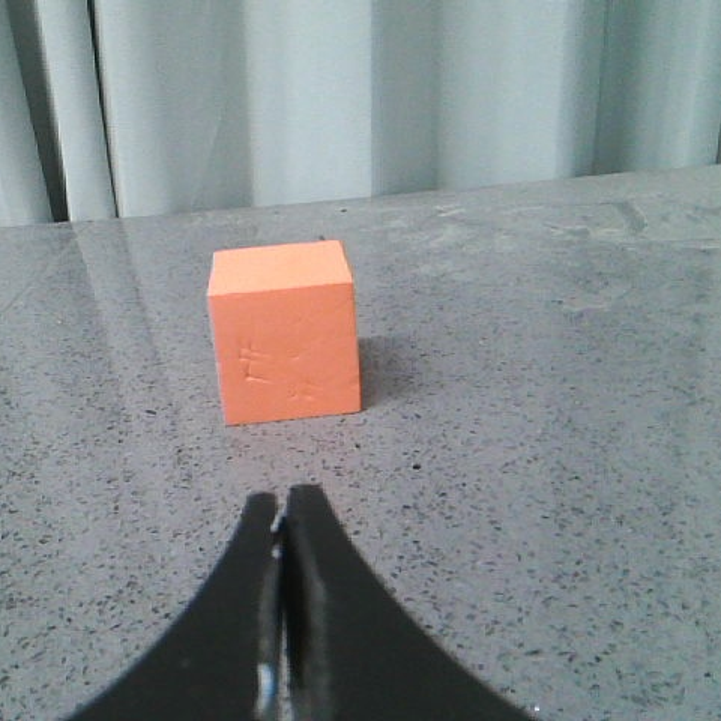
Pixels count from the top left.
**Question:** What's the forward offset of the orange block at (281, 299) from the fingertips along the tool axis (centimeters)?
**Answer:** 18.6

